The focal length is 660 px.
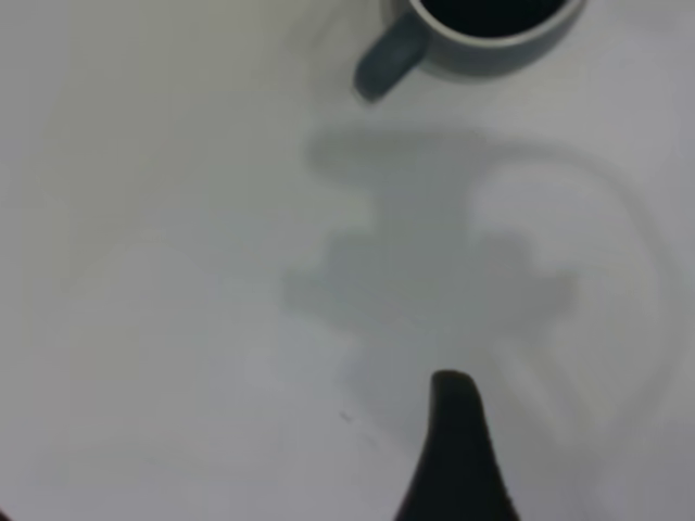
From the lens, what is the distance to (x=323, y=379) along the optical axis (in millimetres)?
421

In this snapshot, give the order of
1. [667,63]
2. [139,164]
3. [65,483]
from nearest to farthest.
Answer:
1. [667,63]
2. [139,164]
3. [65,483]

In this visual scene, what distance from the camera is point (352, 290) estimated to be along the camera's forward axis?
40.7cm

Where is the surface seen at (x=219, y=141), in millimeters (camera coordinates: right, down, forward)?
(-81, -77, 402)

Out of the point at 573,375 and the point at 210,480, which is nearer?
the point at 573,375

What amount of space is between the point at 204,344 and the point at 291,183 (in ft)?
0.391

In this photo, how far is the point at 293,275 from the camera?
1.348 feet

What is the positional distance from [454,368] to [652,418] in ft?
0.386

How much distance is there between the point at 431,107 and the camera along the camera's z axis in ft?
1.247

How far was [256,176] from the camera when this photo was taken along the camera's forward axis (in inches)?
15.86

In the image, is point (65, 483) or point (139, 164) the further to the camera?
point (65, 483)

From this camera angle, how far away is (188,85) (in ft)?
1.309

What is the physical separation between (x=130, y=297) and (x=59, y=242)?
5.8cm

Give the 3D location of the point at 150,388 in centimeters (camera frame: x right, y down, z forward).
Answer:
(-13.5, 7.9, 44.0)

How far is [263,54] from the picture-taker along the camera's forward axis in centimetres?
38.9

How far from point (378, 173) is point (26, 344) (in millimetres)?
262

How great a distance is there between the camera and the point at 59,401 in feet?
1.484

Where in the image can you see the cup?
[472, 33]
